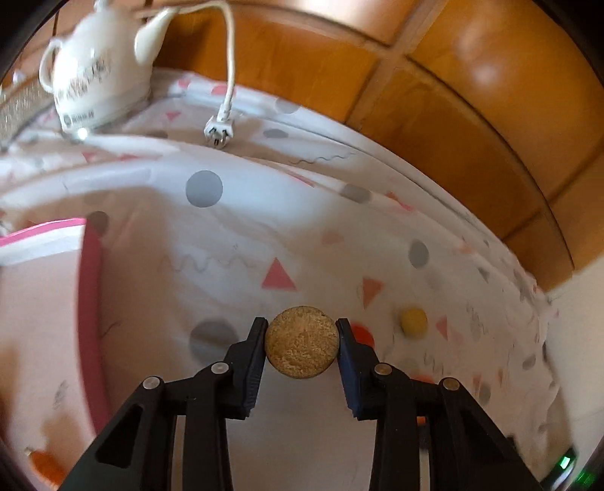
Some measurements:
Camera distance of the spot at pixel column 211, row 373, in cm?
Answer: 6.8
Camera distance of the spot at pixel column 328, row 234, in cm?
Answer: 20.5
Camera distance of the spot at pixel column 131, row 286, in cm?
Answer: 12.2
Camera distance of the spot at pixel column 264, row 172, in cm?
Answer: 17.8
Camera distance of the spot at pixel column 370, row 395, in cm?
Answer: 6.3
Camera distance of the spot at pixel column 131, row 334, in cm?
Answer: 11.0
